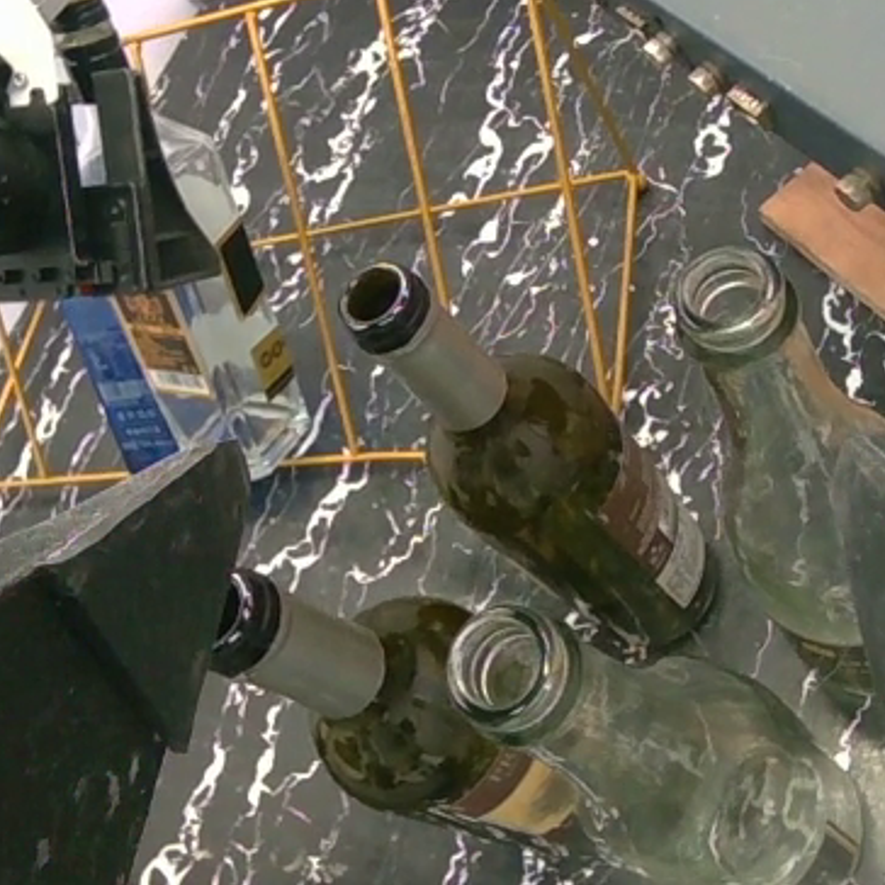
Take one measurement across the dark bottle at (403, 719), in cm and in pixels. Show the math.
True span ≈ 7.1 cm
Edges: (381, 808), (434, 600)
Apparent span = √((434 − 381)² + (808 − 600)²) = 215 px
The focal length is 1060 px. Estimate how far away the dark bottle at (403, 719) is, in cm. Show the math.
Distance from the camera = focal length × true span / apparent span = 1060 × 7.1 / 215 = 35.0 cm
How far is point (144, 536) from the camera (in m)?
0.112
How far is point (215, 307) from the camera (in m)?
0.555
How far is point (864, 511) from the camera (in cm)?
13.6
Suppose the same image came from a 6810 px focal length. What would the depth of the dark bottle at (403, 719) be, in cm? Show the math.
Distance from the camera = focal length × true span / apparent span = 6810 × 7.1 / 215 = 224.9 cm
